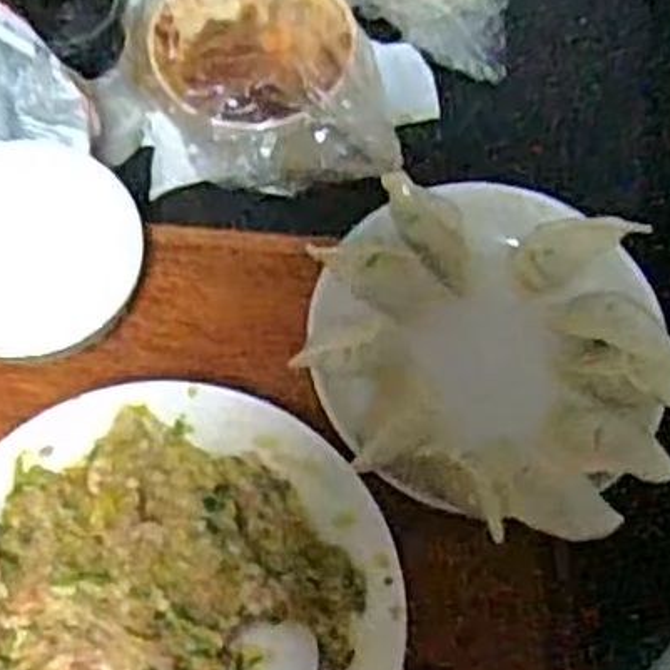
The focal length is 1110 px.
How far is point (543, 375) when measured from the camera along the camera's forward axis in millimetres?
575

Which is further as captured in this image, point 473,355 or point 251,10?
point 251,10

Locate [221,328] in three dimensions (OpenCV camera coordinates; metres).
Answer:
(-0.060, -0.003, 0.591)

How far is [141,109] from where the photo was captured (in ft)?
2.108

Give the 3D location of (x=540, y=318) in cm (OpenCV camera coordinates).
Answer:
(10.7, -0.8, 58.0)

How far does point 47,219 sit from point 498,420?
0.813 ft

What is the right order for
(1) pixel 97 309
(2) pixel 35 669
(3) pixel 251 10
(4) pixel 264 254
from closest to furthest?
1. (2) pixel 35 669
2. (1) pixel 97 309
3. (4) pixel 264 254
4. (3) pixel 251 10

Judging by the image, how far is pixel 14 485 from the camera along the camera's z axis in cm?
48.6

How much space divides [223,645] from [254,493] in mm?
71

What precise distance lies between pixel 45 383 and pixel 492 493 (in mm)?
237

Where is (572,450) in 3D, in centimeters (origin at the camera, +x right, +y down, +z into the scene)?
(11.8, 5.8, 55.3)

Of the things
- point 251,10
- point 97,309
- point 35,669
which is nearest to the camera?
point 35,669

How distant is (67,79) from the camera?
52.6 centimetres

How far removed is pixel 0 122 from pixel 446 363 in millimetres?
267

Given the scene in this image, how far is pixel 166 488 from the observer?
0.505 metres

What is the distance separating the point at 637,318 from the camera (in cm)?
56.6

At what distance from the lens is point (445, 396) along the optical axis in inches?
22.64

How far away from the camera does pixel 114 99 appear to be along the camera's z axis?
640mm

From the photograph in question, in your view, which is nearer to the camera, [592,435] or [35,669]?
[35,669]

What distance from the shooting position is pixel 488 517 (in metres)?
0.509

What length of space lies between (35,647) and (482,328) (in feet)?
0.893

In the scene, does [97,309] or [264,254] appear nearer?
[97,309]

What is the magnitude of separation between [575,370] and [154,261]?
0.231m
